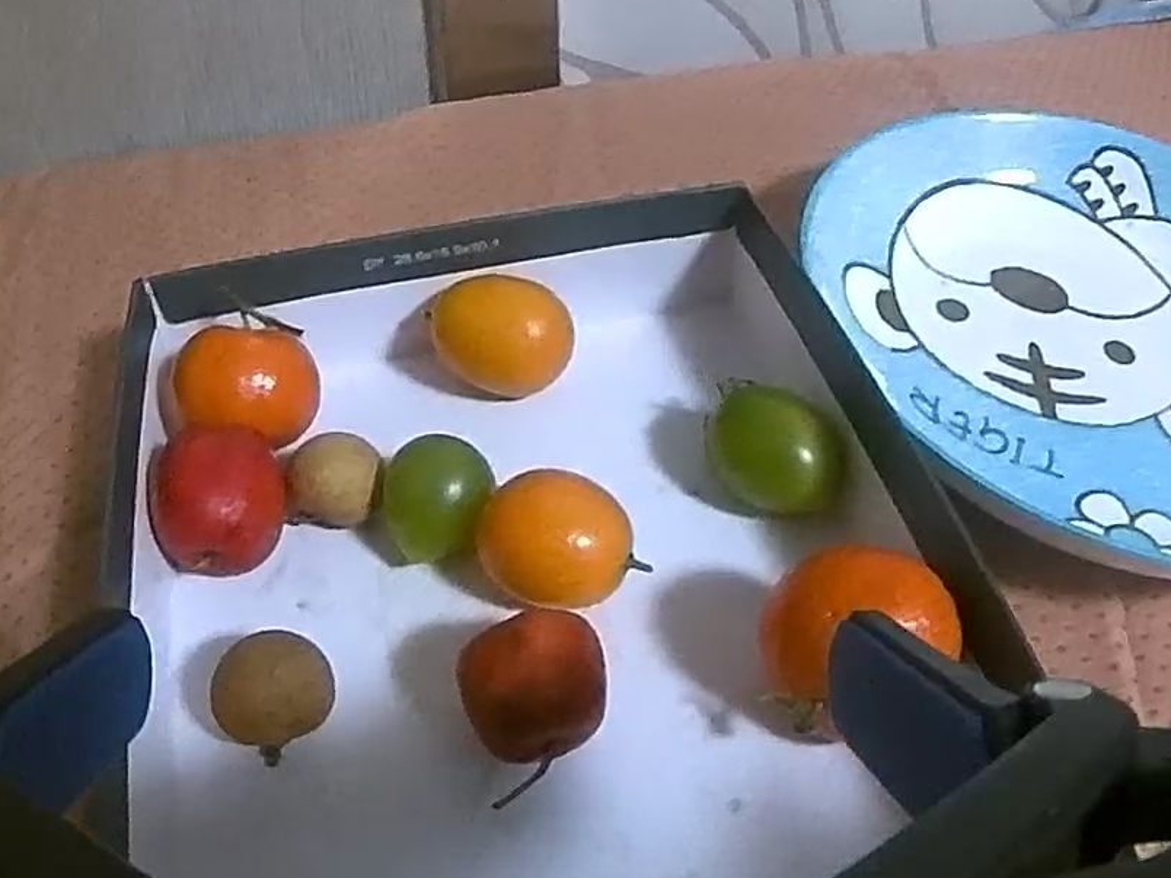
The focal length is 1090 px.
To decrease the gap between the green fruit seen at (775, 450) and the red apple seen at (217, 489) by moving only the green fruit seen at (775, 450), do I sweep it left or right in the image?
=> left
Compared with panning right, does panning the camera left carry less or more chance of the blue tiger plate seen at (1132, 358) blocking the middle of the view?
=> less
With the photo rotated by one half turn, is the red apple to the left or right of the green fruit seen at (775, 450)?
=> right
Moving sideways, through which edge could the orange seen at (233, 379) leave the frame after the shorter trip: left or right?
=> left
